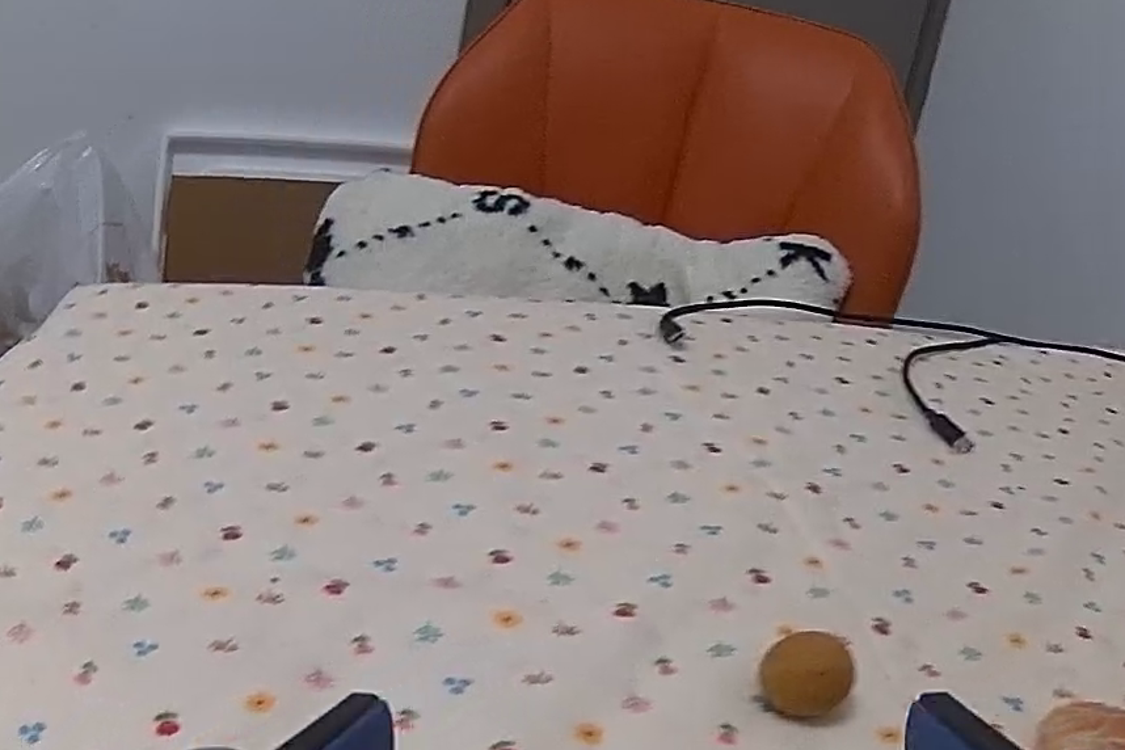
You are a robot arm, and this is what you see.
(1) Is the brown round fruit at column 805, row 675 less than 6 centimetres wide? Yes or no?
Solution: yes
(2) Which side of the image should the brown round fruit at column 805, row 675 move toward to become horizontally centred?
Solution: left
